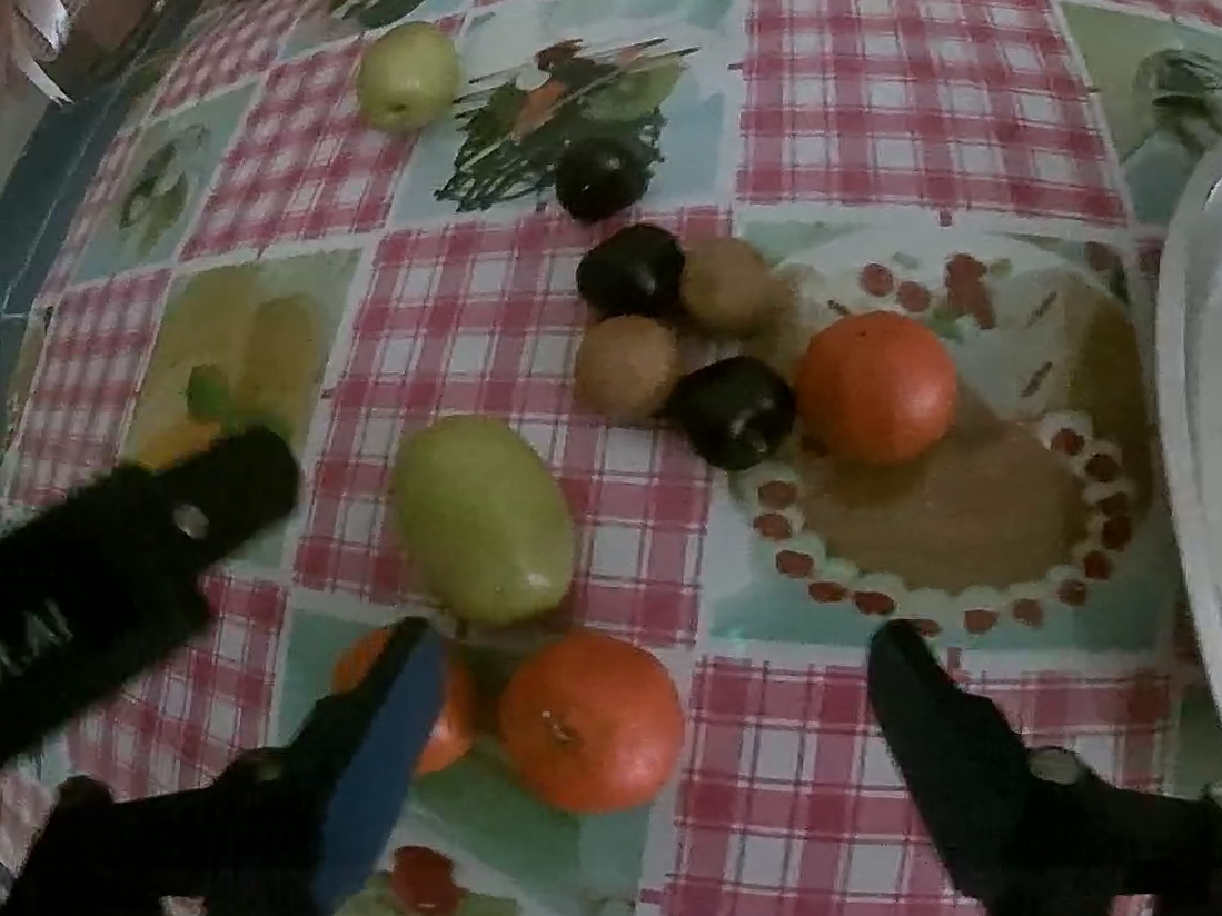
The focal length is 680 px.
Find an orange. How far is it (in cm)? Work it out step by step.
Pixel: (873, 381)
Opposite edges: (876, 311), (876, 464)
Size in the image = 464 − 311 = 153 px
True size ≈ 3.4 cm
Distance = focal length × true size / size in the image = 680 × 3.4 / 153 = 15.1 cm
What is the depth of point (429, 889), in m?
0.147
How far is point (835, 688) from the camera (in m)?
0.148
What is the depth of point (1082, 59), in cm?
18.2
